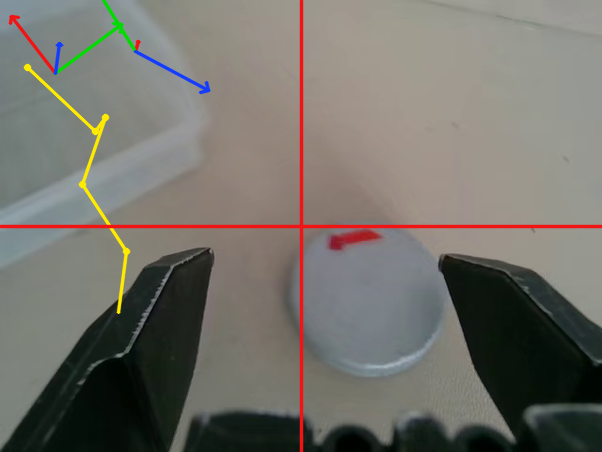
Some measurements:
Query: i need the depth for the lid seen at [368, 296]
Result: The camera is separated from the lid seen at [368, 296] by 124 millimetres.
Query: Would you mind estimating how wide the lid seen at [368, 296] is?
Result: Side to side, the width of the lid seen at [368, 296] is about 53 millimetres.
